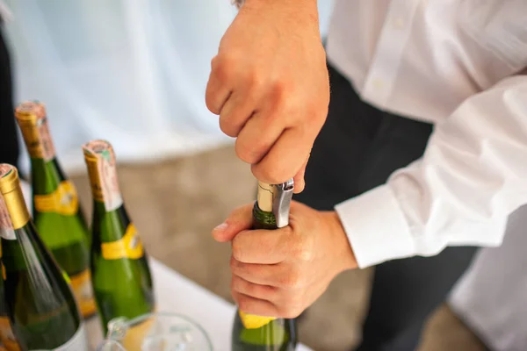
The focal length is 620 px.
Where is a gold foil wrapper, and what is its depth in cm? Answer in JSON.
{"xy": [103, 173], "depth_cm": 63.5}
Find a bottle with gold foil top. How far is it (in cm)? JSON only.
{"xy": [57, 204], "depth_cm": 76.3}
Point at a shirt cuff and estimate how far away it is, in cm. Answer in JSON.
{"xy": [376, 227], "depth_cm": 70.8}
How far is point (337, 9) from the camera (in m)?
0.86
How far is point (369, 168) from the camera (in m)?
0.94
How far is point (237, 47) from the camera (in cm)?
50.2
